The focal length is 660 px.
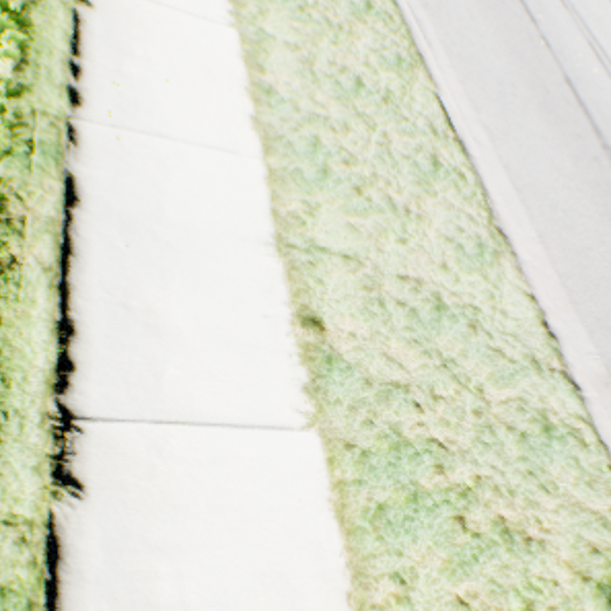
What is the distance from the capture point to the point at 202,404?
324 centimetres

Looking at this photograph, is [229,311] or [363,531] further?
[229,311]

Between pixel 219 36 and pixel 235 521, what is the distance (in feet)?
14.2

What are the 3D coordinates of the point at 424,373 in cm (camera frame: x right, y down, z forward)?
(72, 42, 386)

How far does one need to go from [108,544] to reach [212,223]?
2.15 metres

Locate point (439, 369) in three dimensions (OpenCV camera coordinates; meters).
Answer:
(0.82, 0.40, 3.92)

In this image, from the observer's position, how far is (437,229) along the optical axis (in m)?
5.00

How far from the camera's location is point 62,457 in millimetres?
2837

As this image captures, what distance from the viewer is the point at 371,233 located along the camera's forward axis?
468 cm

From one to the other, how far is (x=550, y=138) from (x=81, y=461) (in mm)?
6162

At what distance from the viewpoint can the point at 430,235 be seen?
4917 millimetres

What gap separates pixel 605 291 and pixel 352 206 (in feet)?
7.77

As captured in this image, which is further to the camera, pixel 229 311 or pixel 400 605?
pixel 229 311

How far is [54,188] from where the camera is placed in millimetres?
3989

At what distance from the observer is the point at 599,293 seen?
17.7 feet

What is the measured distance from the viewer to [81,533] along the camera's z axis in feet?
8.59

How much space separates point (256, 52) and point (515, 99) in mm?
3218

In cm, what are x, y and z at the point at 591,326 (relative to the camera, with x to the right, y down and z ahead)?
(227, 17, 501)

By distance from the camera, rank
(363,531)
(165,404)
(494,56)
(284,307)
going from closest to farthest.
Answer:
(363,531), (165,404), (284,307), (494,56)

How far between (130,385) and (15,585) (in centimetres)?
103

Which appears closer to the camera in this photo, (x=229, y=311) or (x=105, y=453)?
(x=105, y=453)

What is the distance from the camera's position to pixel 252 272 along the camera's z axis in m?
4.02

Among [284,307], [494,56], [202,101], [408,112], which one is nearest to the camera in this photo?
[284,307]
